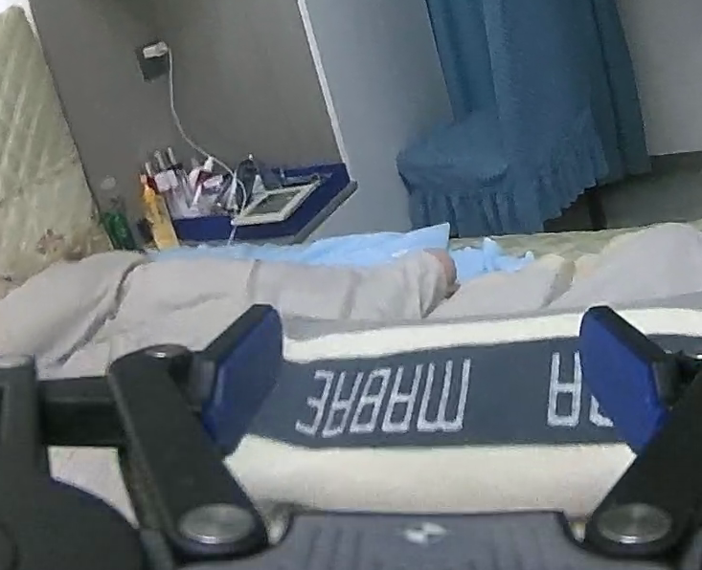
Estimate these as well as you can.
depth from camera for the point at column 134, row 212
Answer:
Estimated at 1.72 m.
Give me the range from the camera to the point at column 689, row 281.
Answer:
About 0.66 m.
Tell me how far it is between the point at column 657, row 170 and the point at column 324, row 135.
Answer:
About 1.31 m.
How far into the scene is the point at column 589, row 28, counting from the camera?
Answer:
The camera is 1.78 m from the point at column 589, row 28.
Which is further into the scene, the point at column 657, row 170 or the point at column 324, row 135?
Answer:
the point at column 657, row 170
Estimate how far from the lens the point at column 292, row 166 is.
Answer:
The point at column 292, row 166 sits about 1.82 m away.
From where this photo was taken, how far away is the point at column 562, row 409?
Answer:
The depth is 0.48 m.
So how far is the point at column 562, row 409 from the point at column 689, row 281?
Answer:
They're about 0.27 m apart.
